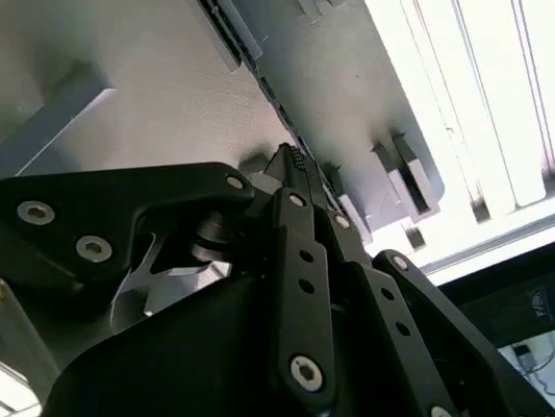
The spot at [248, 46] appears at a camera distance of 154 millimeters.
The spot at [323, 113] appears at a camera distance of 197 millimeters.
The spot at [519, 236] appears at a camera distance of 254 millimeters.
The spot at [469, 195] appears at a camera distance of 236 millimeters.
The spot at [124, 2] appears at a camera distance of 167 millimeters.
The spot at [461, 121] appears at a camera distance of 209 millimeters.
